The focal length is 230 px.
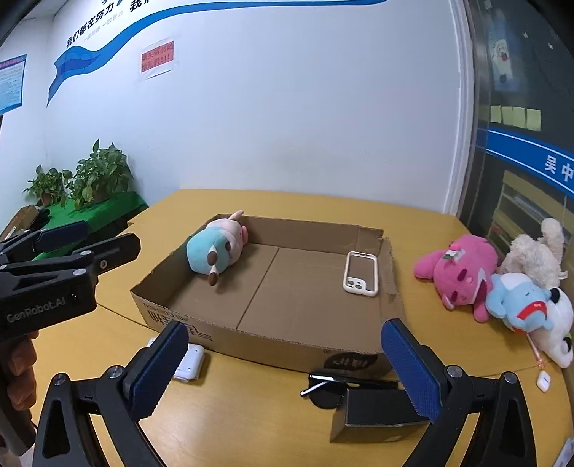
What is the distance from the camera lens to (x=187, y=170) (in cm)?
105.9

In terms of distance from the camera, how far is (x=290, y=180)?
0.984 m

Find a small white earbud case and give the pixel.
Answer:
(543, 379)

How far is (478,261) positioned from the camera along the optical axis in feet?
1.256

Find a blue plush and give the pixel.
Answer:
[521, 299]

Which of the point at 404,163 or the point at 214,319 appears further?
the point at 404,163

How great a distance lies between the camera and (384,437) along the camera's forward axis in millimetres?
181

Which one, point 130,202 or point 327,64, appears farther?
point 130,202

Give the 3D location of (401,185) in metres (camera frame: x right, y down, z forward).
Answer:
(0.474, -0.206, 0.879)

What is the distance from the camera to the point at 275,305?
425mm

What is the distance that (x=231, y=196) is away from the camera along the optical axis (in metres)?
0.974

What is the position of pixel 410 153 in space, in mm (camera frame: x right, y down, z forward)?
(493, -328, 808)

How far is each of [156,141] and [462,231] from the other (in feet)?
4.760

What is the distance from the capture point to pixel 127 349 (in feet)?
1.030

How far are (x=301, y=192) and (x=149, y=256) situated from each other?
25.95 inches

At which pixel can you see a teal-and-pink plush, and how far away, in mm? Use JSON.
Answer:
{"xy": [217, 249], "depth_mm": 455}

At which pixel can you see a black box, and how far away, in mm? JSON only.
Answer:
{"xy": [371, 415], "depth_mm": 166}

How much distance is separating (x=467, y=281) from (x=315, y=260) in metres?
0.356

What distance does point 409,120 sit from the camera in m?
0.747

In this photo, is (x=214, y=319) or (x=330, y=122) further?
(x=330, y=122)

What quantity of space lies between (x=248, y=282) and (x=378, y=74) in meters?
0.858

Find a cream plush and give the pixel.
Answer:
(534,251)

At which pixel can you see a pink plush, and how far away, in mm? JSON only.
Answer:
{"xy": [462, 272], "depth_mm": 367}
